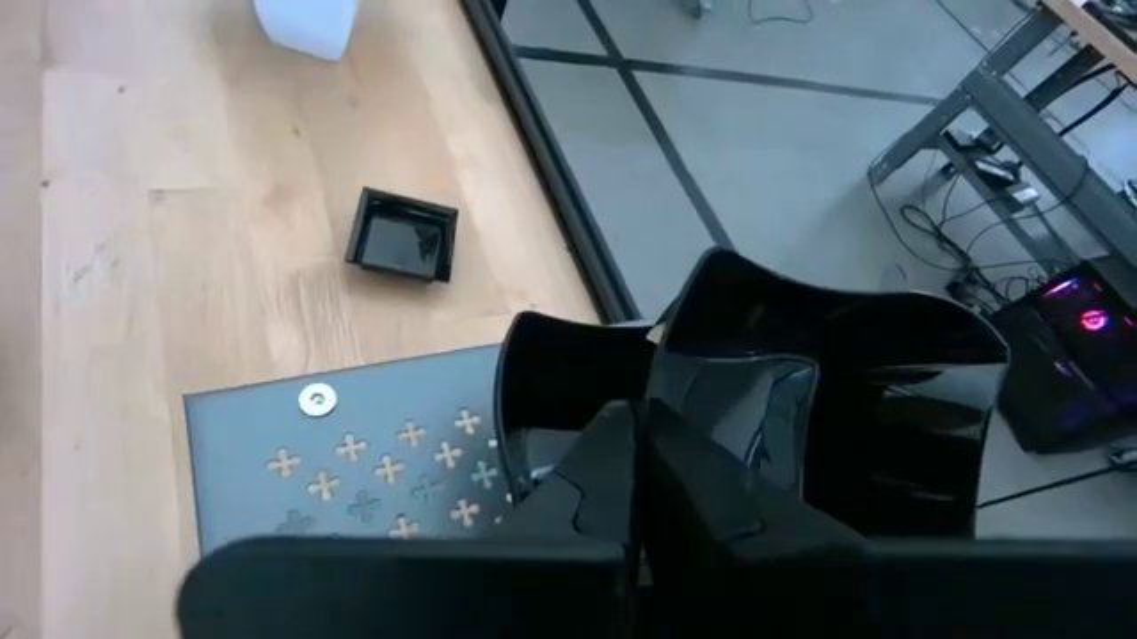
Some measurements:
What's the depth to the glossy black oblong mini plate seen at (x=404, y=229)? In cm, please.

37.4 centimeters.

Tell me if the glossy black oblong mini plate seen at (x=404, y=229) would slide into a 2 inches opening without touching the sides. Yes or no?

No.

